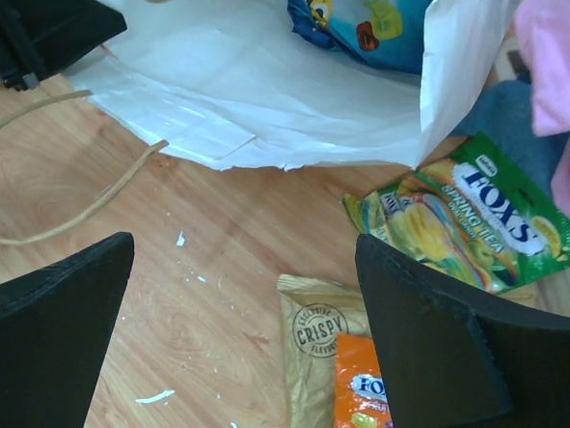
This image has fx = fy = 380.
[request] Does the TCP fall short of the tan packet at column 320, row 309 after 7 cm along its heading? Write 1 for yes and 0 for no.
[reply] 0
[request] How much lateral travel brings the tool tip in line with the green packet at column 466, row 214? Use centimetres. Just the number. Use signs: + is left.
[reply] -18.6
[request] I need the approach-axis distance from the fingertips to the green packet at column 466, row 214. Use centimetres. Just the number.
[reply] 11.3
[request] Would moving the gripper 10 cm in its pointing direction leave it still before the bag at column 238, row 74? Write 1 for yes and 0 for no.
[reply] 1
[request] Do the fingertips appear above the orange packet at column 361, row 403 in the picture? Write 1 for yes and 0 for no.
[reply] 1
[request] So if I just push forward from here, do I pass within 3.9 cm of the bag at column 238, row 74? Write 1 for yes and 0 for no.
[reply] 0
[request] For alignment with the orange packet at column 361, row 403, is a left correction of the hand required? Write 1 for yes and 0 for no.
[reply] 0
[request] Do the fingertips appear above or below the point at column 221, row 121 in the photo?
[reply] below
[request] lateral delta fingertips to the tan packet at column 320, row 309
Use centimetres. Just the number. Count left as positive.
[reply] -5.8
